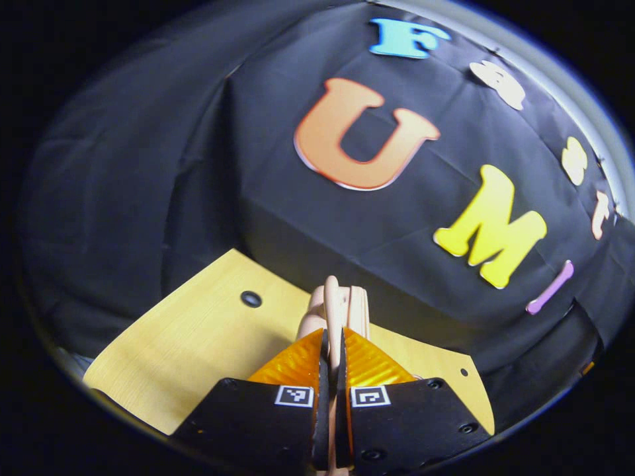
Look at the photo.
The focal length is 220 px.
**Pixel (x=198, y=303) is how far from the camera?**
Pixel (x=198, y=303) has a depth from the camera of 327 mm.

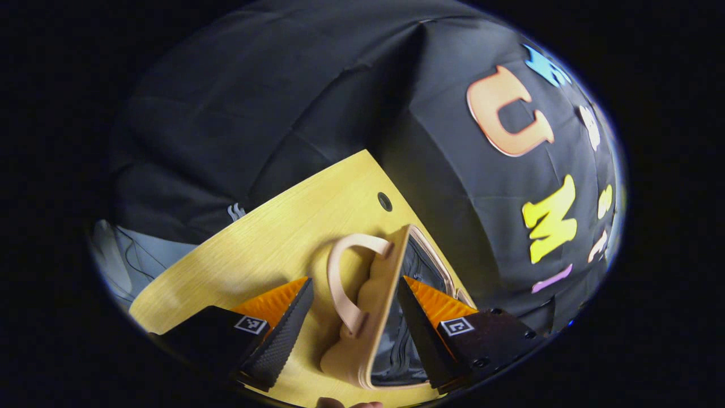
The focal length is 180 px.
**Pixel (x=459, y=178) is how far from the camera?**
Pixel (x=459, y=178) has a depth from the camera of 411 mm.

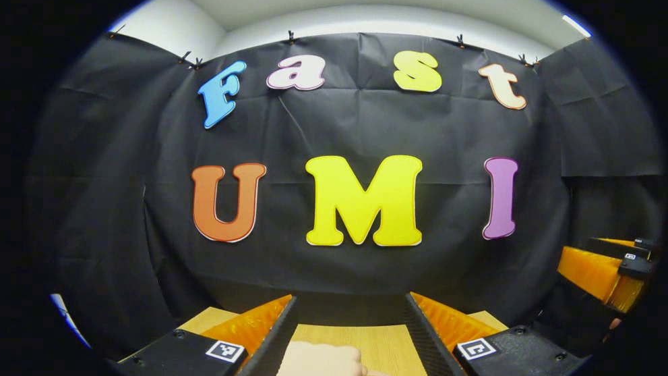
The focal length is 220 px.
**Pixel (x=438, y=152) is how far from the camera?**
Pixel (x=438, y=152) has a depth from the camera of 567 mm.

